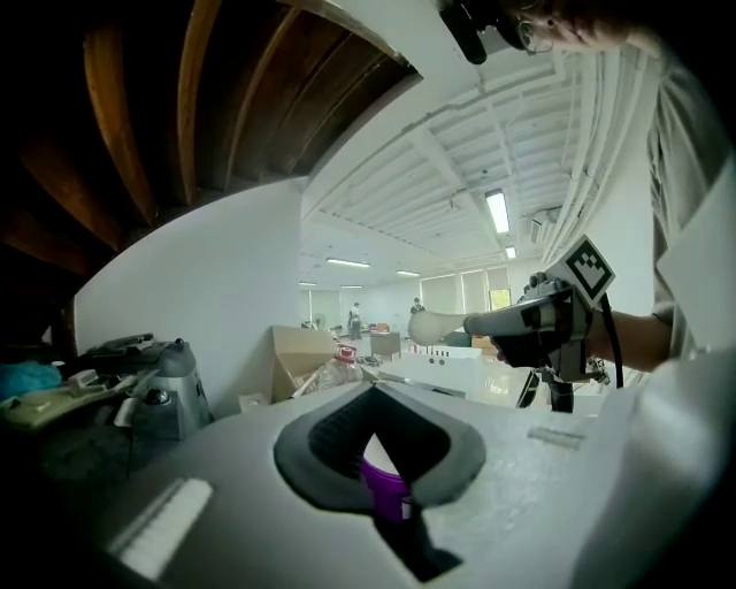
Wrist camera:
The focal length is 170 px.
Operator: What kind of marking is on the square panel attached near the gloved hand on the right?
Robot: A black-and-white fiducial marker pattern
Operator: Judging from the image, how far is the spot at (431, 327) from point (358, 304), in metres? Just the number.
Robot: 5.27
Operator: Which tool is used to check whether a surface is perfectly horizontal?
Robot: A spirit level
Operator: How far is the spot at (431, 327) from where the picture was taken, in metres? Just the number.
Robot: 0.22
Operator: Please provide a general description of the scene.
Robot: The photo shows a bright indoor workspace with white walls, ceiling lights and exposed pipes, seen through a wide-angle lens. A purple container sits near the dark gripper in the foreground, while a person at the right uses a hand-held device bearing a square marker. Other people and furniture are visible in the background.
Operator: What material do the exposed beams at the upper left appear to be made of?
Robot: The beams appear to be made of wood.
